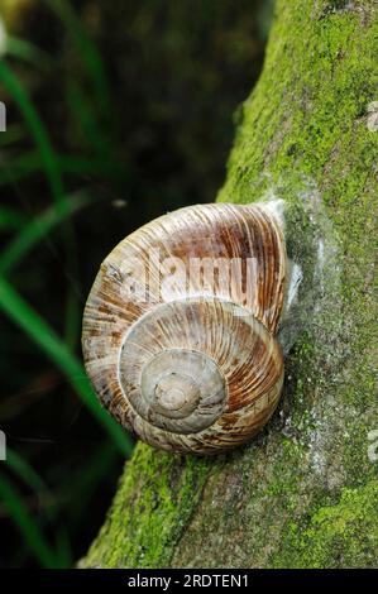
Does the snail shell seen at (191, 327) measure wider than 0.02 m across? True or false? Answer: true
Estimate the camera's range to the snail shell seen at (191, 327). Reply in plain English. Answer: Around 0.175 m.
